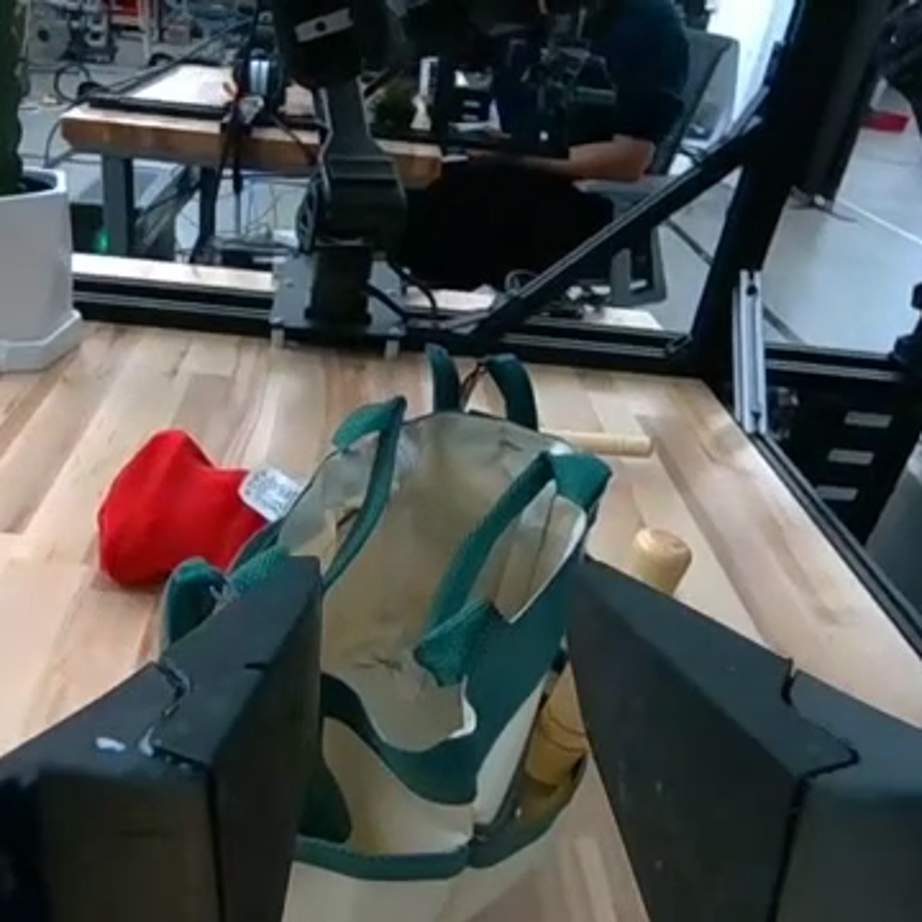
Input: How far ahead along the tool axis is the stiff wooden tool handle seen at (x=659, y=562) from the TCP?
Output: Roughly 11 centimeters.
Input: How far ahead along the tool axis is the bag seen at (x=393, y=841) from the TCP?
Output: Roughly 8 centimeters.
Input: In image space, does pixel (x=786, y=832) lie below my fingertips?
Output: Yes.
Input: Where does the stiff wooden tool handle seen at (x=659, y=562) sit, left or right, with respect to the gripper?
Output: My answer: right.
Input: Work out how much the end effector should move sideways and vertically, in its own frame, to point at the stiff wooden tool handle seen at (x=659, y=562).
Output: The gripper should go 7 centimeters right and 5 centimeters down.
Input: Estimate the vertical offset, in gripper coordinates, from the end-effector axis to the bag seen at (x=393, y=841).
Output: The up/down move of the end effector in its own frame that lines it up with the bag seen at (x=393, y=841) is 12 centimeters down.
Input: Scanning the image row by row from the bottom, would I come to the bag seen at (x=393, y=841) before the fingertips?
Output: Yes.
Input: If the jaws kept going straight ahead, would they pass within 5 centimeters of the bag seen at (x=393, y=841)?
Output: no
